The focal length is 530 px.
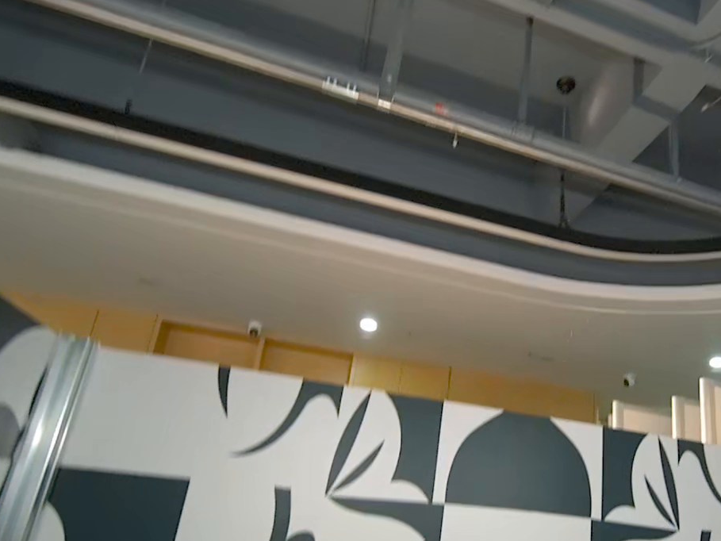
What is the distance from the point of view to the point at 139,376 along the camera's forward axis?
0.771 meters

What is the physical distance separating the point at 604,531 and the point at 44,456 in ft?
2.426

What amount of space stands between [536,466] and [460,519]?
139 millimetres

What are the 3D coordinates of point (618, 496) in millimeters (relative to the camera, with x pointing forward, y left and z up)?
(744, -402, -332)

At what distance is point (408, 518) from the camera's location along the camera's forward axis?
2.372 ft

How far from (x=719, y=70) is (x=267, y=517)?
217.1cm

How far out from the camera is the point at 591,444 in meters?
0.771

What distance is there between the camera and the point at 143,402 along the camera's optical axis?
2.490 feet

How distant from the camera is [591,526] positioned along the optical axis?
0.727 meters

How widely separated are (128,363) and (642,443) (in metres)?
0.761

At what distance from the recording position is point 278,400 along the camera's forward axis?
771 mm

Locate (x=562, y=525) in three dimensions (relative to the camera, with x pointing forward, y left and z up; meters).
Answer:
(0.727, -0.302, -0.358)

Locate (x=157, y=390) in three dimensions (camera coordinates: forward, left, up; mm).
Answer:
(766, 250, -149)

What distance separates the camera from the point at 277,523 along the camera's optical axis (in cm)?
71.5

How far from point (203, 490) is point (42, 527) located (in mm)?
166

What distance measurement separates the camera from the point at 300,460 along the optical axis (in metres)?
0.745

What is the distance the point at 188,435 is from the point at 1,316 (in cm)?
23.9

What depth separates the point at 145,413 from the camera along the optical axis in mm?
755
